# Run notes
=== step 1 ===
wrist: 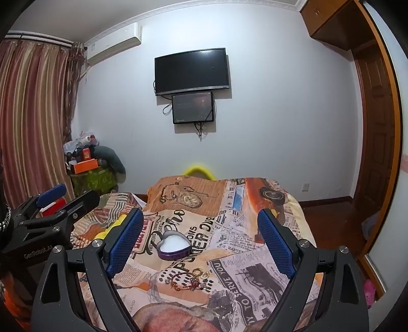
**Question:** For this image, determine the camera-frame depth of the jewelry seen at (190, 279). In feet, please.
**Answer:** 0.9

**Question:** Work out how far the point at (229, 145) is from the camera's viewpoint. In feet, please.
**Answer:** 5.0

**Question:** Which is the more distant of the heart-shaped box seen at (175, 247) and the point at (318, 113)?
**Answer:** point at (318, 113)

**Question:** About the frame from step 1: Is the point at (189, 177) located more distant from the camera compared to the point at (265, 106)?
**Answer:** No

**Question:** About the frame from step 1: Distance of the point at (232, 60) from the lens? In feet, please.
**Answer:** 4.2

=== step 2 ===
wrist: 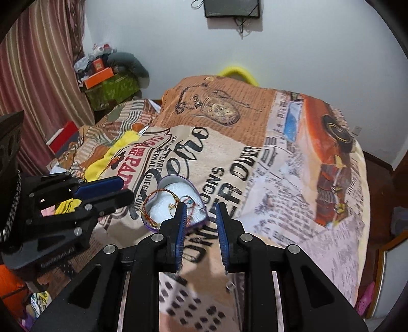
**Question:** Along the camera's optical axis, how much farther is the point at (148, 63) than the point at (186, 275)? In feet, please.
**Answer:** 3.6

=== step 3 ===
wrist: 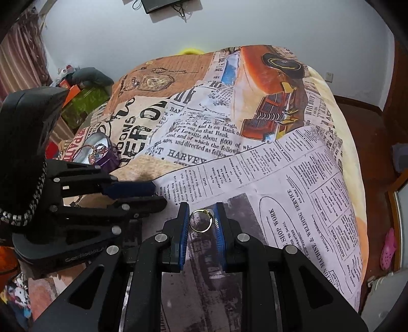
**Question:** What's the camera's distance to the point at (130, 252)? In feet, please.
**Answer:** 0.2

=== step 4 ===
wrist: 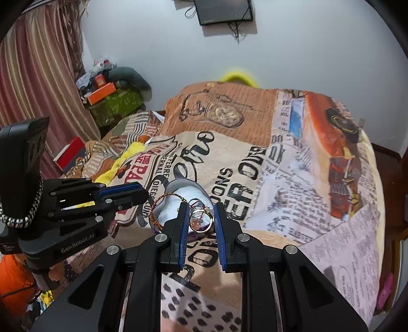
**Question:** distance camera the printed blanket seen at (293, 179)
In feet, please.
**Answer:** 0.9

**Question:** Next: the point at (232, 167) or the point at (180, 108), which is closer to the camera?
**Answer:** point at (232, 167)

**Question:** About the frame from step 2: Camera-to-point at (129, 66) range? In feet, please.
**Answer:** 3.8

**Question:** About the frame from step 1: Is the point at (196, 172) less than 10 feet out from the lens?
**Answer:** Yes

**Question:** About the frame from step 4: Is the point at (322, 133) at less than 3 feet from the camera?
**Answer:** Yes

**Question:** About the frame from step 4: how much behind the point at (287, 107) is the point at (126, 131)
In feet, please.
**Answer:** 1.5

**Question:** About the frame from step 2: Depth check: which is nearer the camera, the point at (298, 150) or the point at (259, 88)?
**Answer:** point at (298, 150)

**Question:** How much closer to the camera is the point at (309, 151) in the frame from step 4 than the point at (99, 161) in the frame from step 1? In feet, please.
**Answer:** 3.8

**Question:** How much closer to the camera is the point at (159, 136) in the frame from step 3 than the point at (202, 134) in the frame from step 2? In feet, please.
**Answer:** 0.4

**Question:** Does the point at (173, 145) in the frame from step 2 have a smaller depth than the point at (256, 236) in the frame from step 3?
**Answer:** No

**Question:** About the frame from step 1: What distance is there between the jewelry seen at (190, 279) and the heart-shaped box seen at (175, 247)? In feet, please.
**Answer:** 0.5

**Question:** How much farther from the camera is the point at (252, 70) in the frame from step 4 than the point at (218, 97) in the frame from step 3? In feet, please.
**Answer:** 2.3

